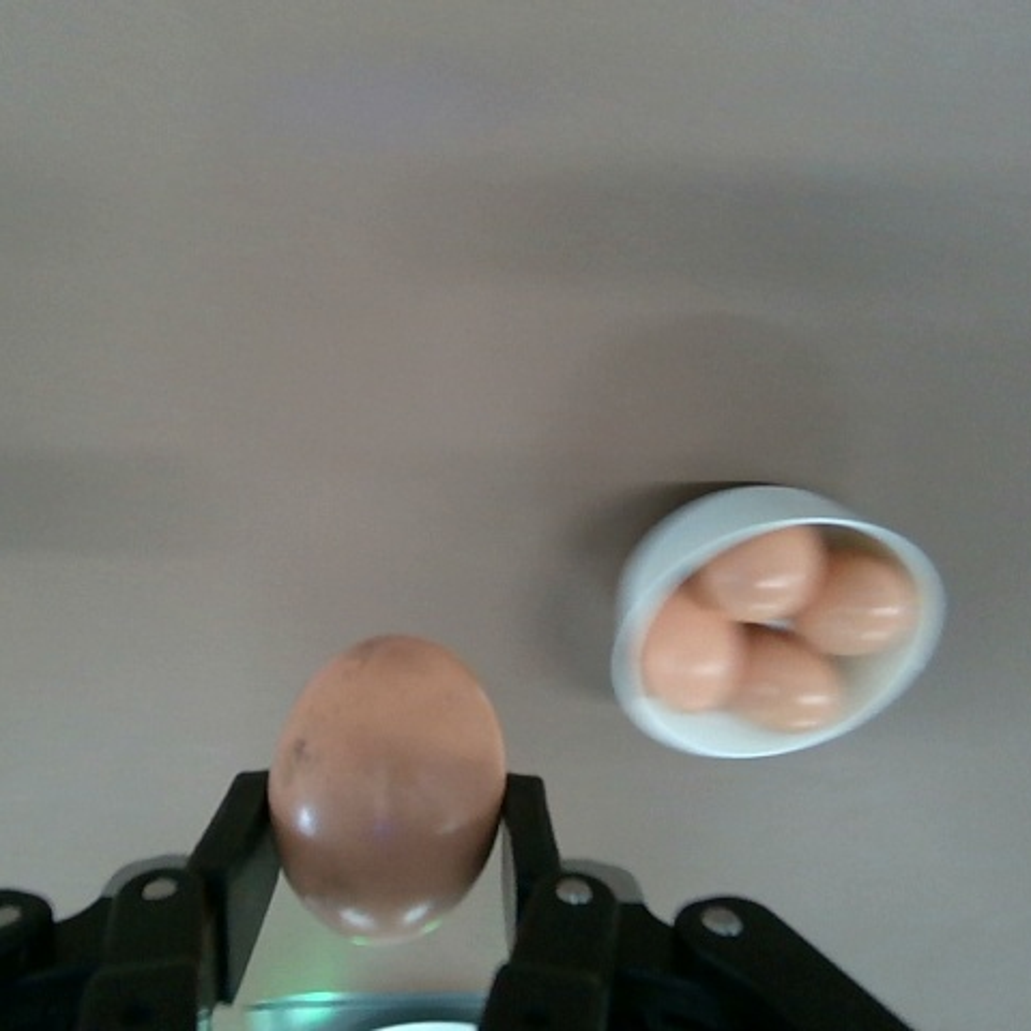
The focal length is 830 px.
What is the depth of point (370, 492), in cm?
32.6
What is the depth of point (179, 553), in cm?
33.6
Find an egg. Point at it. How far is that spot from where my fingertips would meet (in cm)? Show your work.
Where the fingertips would meet: pixel (392, 821), depth: about 16.4 cm
Egg: pixel (389, 785), depth: about 13.5 cm
Forward = object depth - fingertip depth = 13.5 - 16.4 = -2.9 cm
Right of the fingertips: about 0.1 cm
Down from the fingertips: about -1.7 cm
Distance = sqrt(forward^2 + right^2 + down^2) = sqrt((-2.9)^2 + 0.1^2 + (-1.7)^2) = 3.4 cm
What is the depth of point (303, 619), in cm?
35.7
